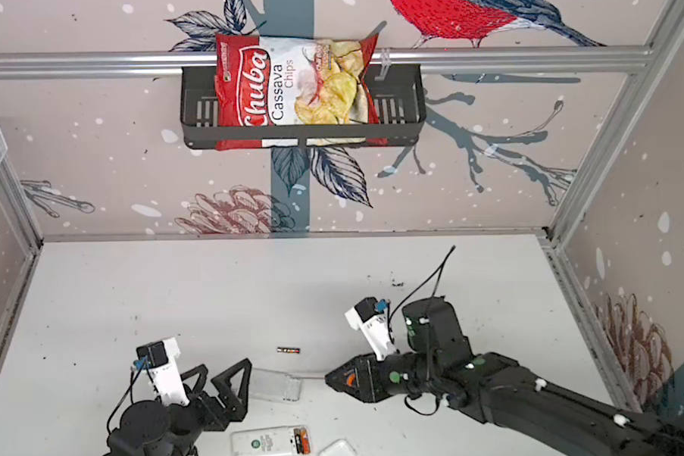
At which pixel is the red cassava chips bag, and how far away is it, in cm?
(260, 81), 88.4 cm
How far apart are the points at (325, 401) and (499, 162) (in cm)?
62.3
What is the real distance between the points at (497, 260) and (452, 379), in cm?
61.0
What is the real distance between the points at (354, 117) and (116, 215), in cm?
61.1
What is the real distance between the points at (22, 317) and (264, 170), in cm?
57.4
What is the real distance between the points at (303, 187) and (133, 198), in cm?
37.3
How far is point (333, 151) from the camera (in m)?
1.13
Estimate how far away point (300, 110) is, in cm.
89.5
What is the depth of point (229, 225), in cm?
126.4
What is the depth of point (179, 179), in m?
1.18
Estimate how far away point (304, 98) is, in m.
0.89
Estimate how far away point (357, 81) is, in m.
0.87
